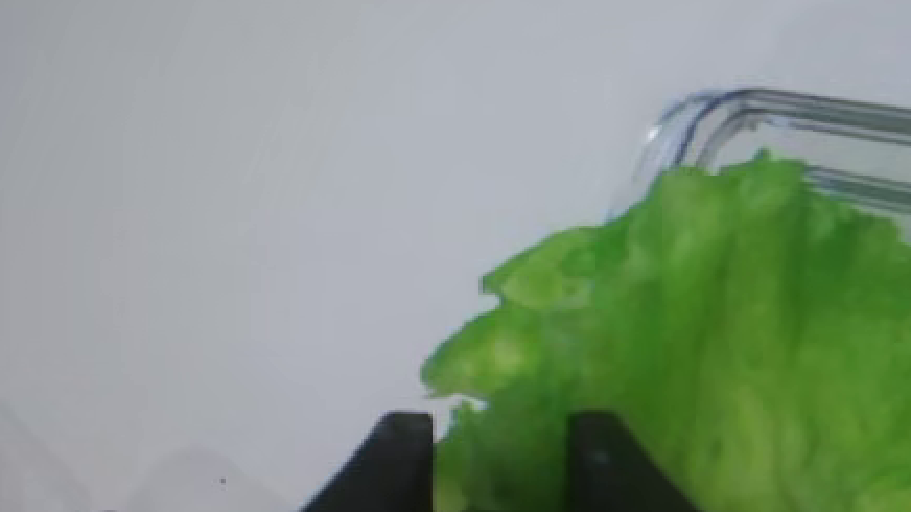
Give the along-axis distance from the fingertip plane to the lettuce located at (830, 437).
0.025 meters
Which way, and how far, should the hand shift sideways to be centered on the lettuce located at (830, 437)?
A) 0.048 meters left
B) 0.048 meters right
B
